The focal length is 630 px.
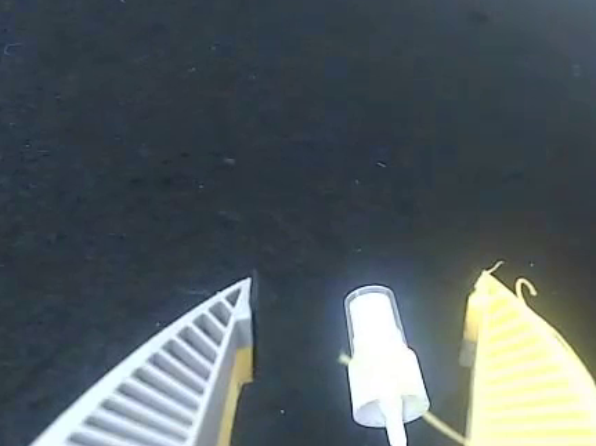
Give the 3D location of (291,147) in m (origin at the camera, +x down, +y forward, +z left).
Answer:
(-0.034, 0.281, 0.003)

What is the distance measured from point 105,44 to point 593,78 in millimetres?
272

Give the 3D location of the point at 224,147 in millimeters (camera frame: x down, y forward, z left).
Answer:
(-33, 273, 32)

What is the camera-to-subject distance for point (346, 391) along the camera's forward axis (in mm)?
209

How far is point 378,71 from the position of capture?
329mm

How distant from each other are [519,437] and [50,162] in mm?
214

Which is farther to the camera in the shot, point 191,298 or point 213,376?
point 191,298

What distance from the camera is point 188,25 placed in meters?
0.33

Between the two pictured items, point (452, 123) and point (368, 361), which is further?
point (452, 123)

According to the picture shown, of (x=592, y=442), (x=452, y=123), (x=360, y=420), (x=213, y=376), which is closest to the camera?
(x=592, y=442)

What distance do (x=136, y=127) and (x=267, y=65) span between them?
0.08m

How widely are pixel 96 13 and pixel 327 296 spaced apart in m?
0.19

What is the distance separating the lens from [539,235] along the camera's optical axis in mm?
269

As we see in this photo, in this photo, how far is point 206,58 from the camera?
31.1 centimetres

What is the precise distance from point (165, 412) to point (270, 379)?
0.11 meters

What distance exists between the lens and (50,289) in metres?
0.22

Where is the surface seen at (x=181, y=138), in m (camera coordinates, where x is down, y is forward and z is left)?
(-0.036, 0.273, 0.050)

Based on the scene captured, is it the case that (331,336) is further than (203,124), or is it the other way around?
(203,124)

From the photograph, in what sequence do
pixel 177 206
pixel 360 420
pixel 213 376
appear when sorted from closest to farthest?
pixel 213 376, pixel 360 420, pixel 177 206

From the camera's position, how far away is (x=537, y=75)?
35.2 cm

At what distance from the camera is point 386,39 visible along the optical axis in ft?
1.15

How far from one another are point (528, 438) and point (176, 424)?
52 mm

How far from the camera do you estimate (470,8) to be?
38.8cm
